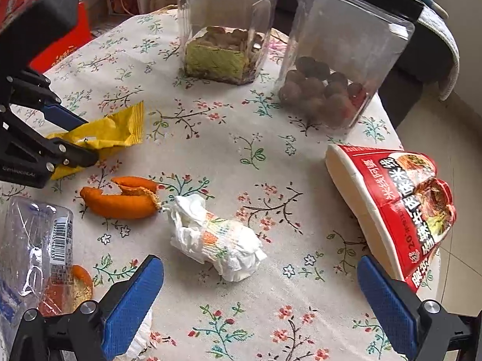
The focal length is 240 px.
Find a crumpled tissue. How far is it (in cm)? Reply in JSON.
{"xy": [219, 237], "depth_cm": 13.4}
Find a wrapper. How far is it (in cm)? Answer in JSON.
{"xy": [118, 125], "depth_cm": 17.2}
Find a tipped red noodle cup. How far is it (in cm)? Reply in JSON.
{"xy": [397, 210], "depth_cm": 14.9}
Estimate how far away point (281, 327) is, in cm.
14.7
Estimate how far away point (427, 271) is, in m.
0.18
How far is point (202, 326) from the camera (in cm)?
14.0
